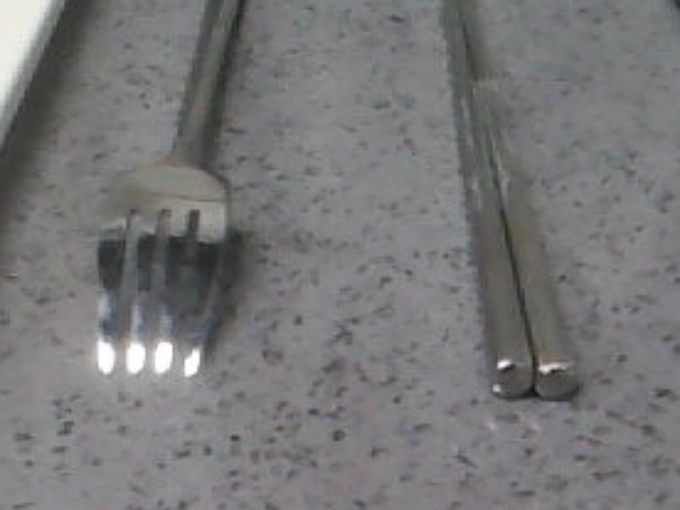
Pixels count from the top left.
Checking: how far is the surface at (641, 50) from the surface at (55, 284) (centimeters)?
17.4 cm
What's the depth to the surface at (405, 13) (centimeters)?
34.3 cm
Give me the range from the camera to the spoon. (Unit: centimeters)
not in view
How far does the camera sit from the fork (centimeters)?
22.7 cm
